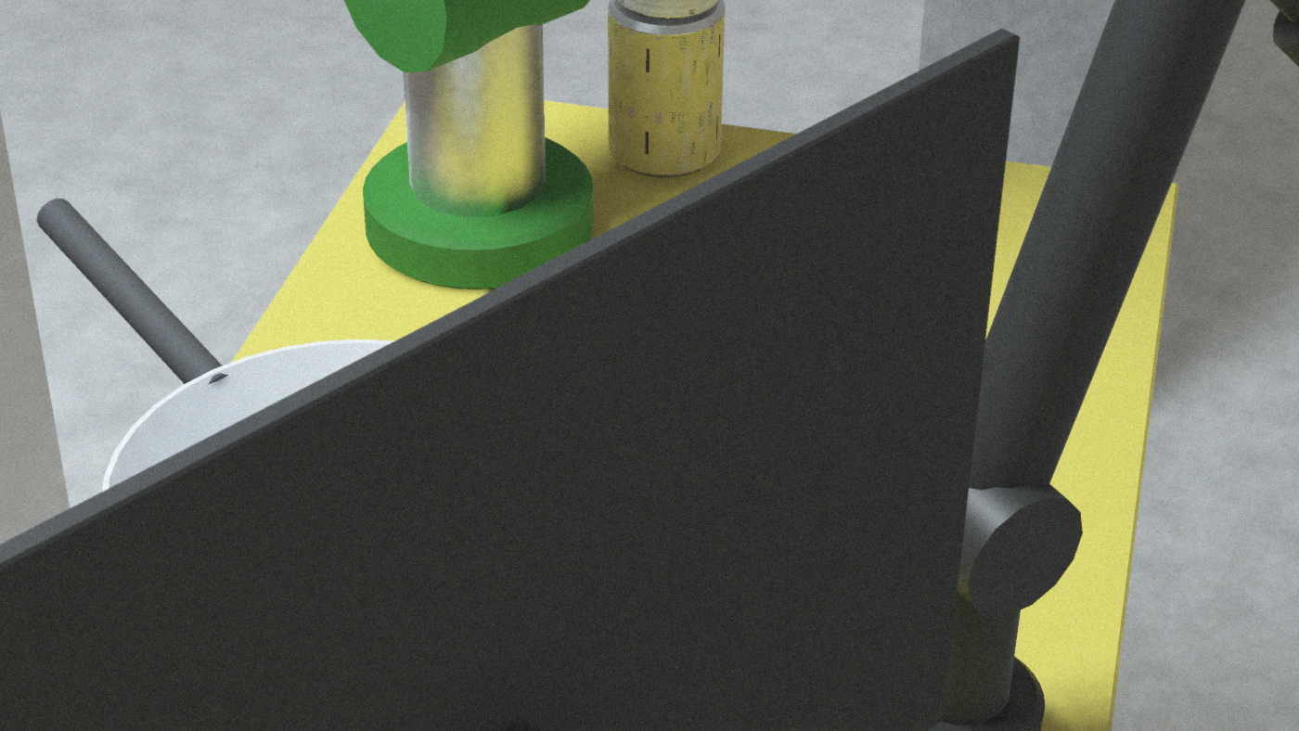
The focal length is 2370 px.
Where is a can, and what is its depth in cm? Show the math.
Position in the image: (664, 91)
Opposite edges: (608, 89), (722, 89)
Span in the image = 722 − 608 = 114 px
Physical span ≈ 7.3 cm
Distance from the camera = focal length × physical span / span in the image = 2370 × 7.3 / 114 = 151.8 cm
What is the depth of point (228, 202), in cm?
294.4
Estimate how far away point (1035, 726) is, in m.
1.08
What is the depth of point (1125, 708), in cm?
223.5
